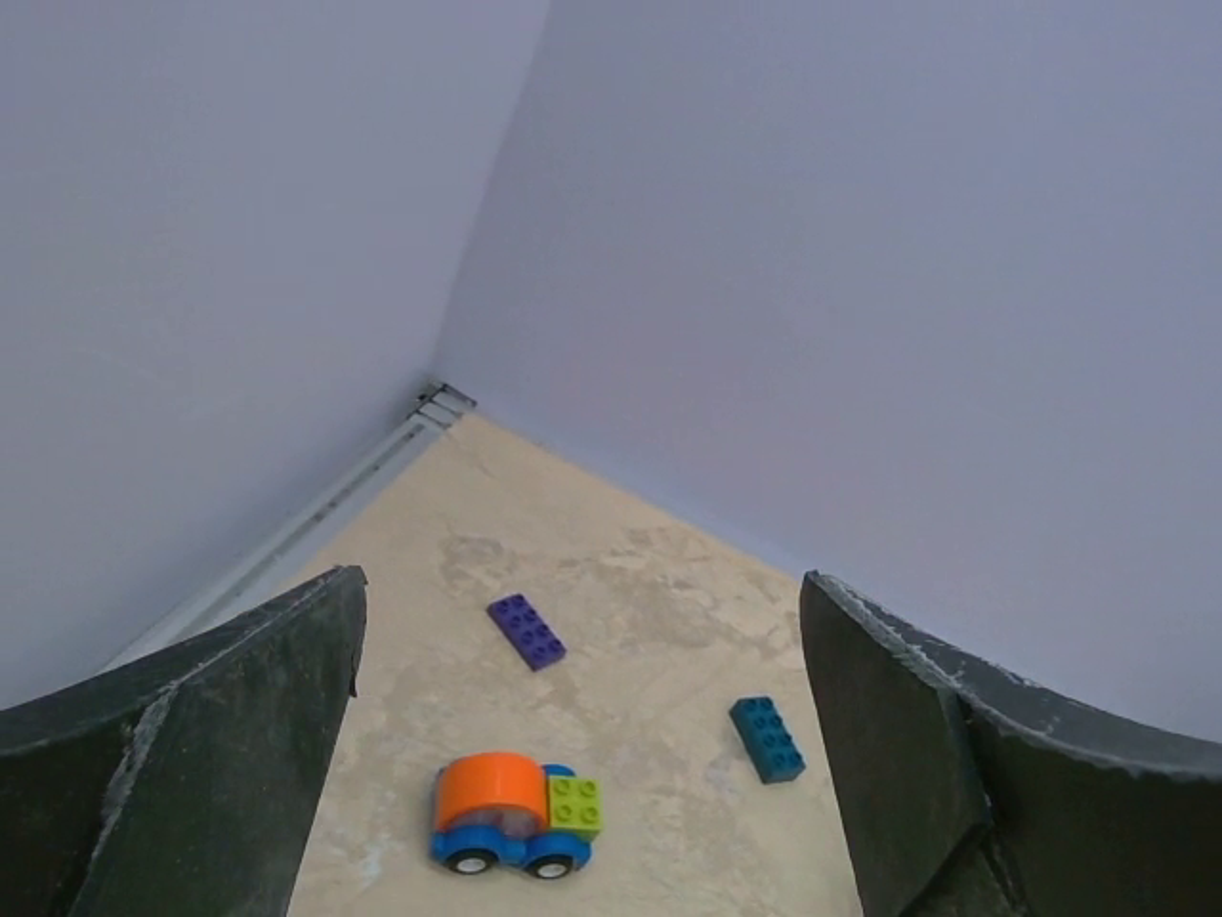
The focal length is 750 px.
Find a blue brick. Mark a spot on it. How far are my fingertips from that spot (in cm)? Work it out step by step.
Where the fingertips would meet: at (581, 587), depth ≈ 14.8 cm
Blue brick: at (778, 763), depth ≈ 55.6 cm
Forward = object depth - fingertip depth = 55.6 - 14.8 = 40.8 cm
Right of the fingertips ≈ 12.4 cm
Down from the fingertips ≈ 19.9 cm
Total distance = √(forward² + right² + down²) = √(40.8² + 12.4² + 19.9²) = 47.1 cm
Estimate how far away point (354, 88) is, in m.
0.43
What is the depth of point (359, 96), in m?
0.44
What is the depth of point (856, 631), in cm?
11.5
